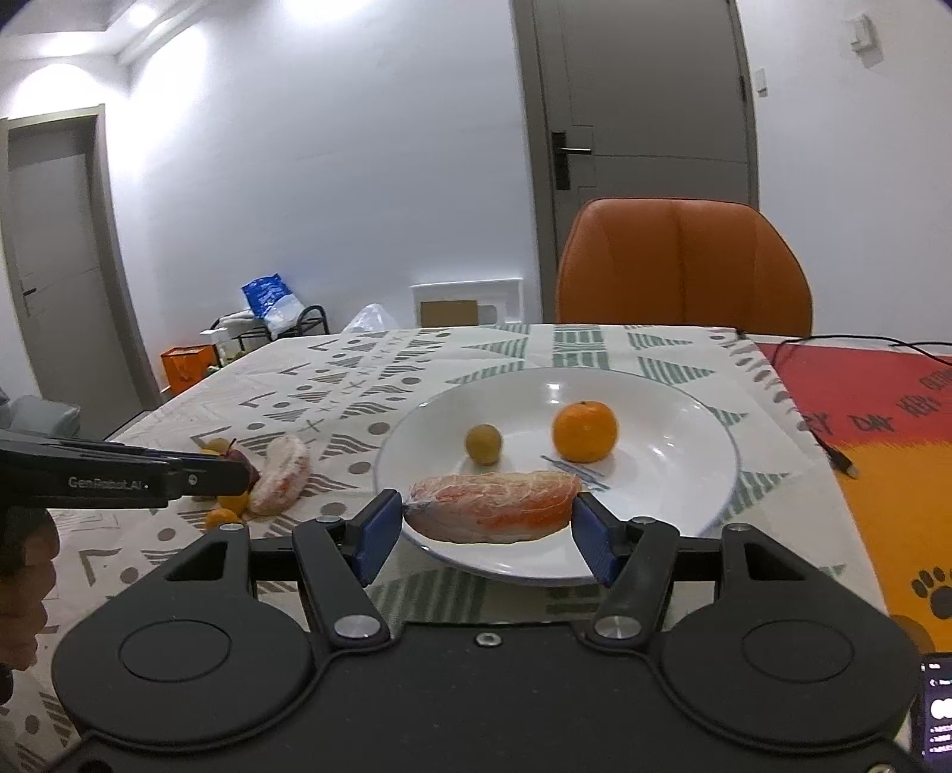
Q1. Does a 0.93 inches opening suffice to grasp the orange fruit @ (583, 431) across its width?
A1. no

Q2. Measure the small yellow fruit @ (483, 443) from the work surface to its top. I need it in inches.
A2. about 1.0 inches

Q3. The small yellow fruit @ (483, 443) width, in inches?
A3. about 0.9 inches

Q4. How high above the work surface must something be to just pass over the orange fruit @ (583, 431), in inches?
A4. about 1.5 inches

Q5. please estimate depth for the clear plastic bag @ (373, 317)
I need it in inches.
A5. about 68.6 inches

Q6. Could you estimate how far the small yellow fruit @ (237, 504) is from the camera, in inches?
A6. about 10.1 inches

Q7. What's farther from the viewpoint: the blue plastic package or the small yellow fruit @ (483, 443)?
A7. the blue plastic package

